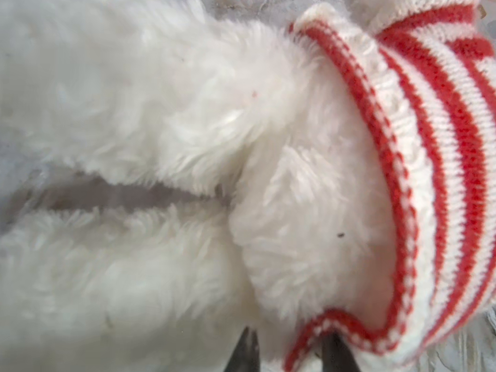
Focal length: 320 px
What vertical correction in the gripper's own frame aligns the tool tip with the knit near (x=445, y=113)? 6.1 cm up
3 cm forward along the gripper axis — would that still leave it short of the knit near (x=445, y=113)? No
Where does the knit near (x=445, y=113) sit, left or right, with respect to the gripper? Right
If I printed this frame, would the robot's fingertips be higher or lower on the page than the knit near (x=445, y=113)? Lower
